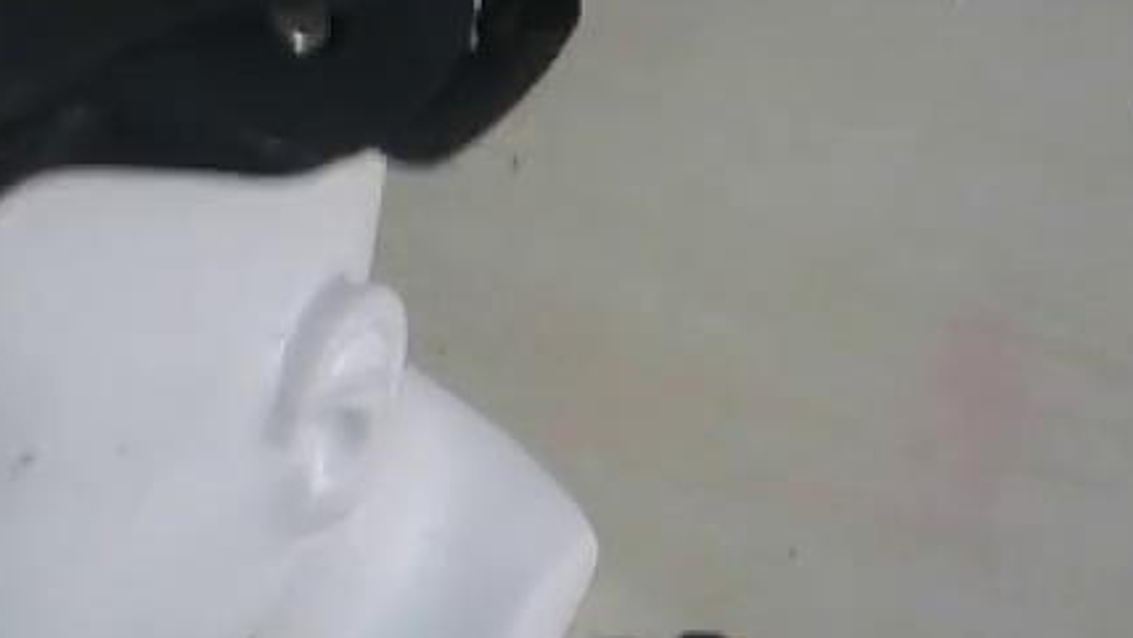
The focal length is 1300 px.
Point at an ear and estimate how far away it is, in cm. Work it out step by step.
Location: (340, 382)
Opposite edges: (285, 517), (376, 283)
Apparent span = sqrt((376 - 285)**2 + (517 - 283)**2) = 251 px
True span ~ 4.8 cm
Distance = focal length * true span / apparent span = 1300 * 4.8 / 251 = 24.9 cm
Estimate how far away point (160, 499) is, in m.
0.215
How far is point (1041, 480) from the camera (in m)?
0.478
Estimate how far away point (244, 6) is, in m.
0.157
